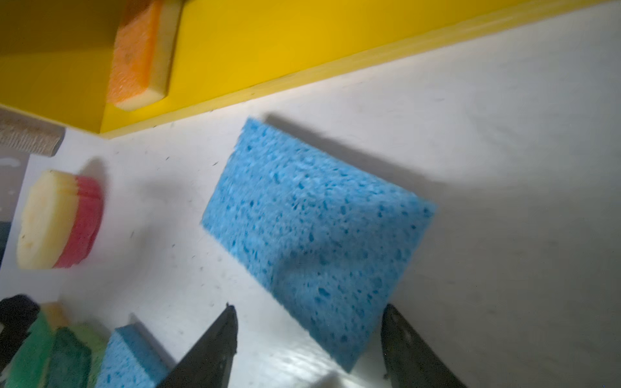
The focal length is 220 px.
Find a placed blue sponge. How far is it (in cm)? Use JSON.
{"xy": [322, 228], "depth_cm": 10.6}
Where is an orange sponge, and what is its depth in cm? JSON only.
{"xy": [147, 28], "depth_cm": 19.2}
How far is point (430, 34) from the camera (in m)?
0.103
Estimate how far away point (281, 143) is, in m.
0.124
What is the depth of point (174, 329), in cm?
16.6
